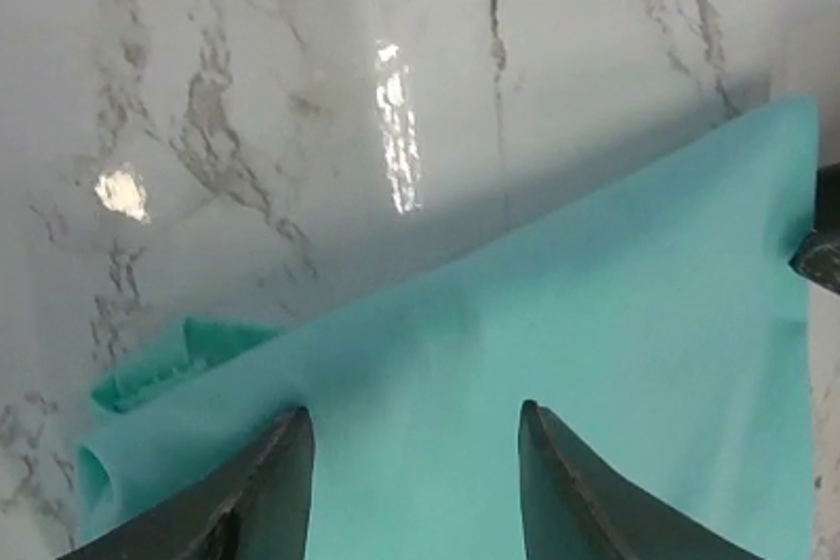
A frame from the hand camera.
I need the distance between the fingertips and the cloth at (641, 365).
a: 27 in b: 4 in c: 7 in d: 14 in
b

